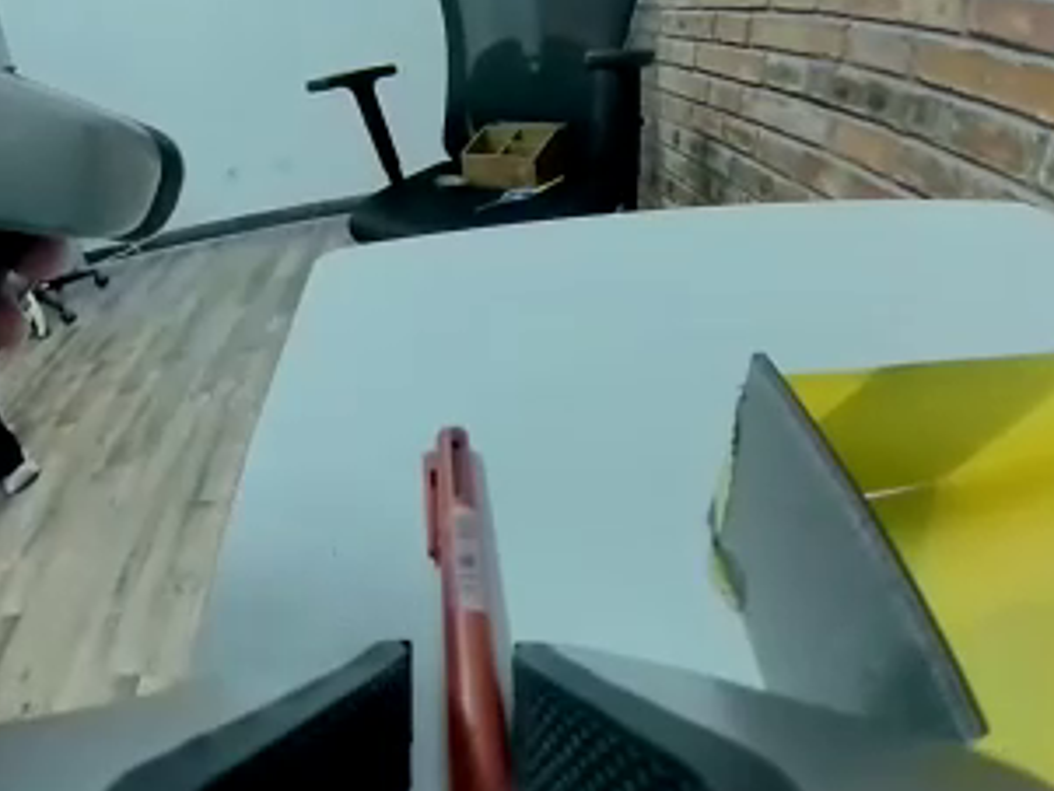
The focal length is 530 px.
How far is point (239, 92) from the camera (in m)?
2.208
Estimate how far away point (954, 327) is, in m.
0.199
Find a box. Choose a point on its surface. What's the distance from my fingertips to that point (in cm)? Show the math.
Where the fingertips would meet: at (437, 626), depth: about 10.7 cm
Box: at (512, 159), depth: about 109.2 cm
Forward = object depth - fingertip depth = 109.2 - 10.7 = 98.5 cm
Right of the fingertips: about 9.9 cm
Down from the fingertips: about -52.3 cm
Total distance = sqrt(forward^2 + right^2 + down^2) = sqrt(98.5^2 + 9.9^2 + (-52.3)^2) = 112.0 cm
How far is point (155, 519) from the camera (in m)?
1.129
